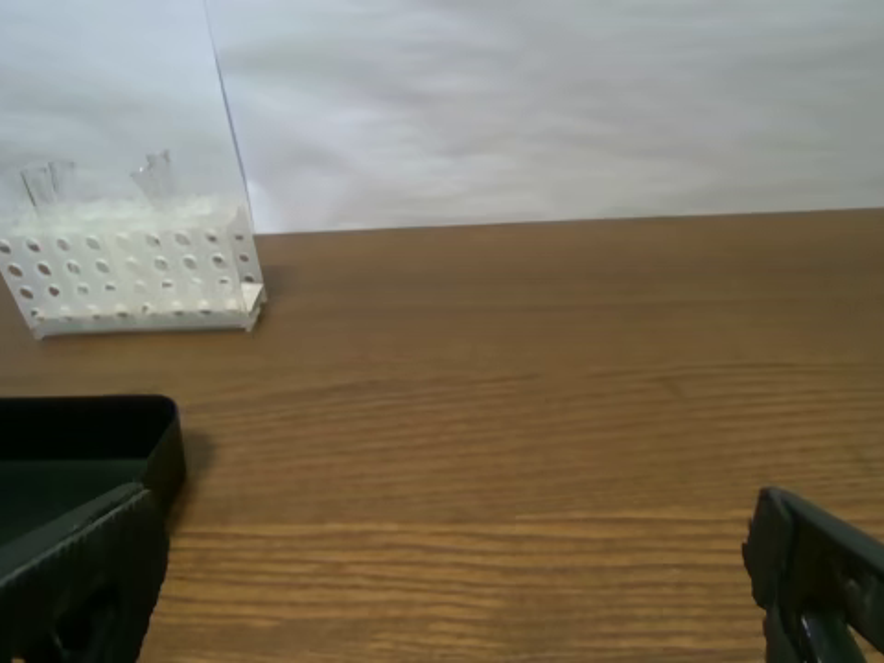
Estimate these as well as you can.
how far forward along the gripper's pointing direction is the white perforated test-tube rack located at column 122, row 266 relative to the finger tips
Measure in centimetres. 34.0
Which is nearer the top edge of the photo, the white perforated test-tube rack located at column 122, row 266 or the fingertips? the white perforated test-tube rack located at column 122, row 266
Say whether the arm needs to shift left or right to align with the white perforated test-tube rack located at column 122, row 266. left
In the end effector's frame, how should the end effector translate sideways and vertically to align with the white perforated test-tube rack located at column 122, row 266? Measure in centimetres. left by 25.3, down by 9.1
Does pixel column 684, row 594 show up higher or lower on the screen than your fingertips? lower
